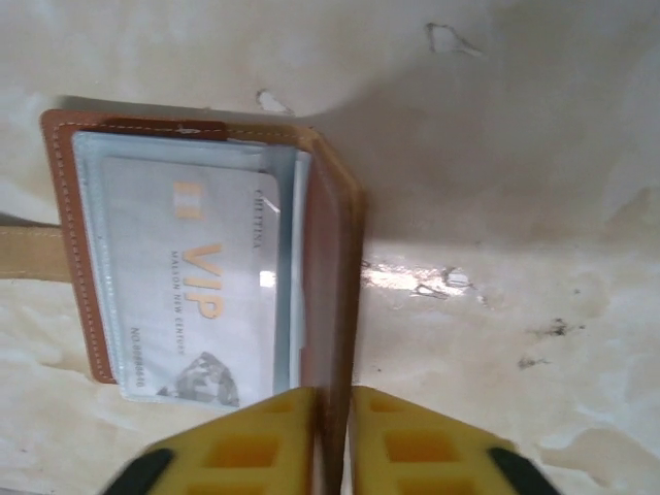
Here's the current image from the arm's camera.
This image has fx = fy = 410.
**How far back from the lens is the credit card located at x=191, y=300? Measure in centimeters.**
13.3

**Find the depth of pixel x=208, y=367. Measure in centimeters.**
14.1

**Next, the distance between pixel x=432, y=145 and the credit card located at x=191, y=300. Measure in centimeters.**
9.0

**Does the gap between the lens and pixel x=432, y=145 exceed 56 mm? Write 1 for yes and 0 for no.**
1

